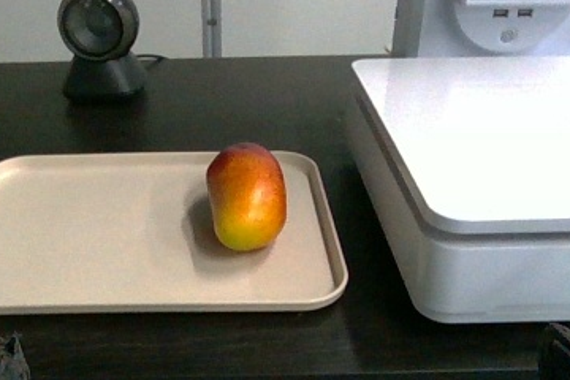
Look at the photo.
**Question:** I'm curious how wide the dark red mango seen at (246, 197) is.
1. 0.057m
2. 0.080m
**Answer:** 1

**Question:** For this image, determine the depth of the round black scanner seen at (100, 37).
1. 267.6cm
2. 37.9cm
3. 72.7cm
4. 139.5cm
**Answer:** 3

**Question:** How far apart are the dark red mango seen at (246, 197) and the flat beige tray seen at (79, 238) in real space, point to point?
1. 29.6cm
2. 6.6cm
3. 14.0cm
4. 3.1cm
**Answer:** 3

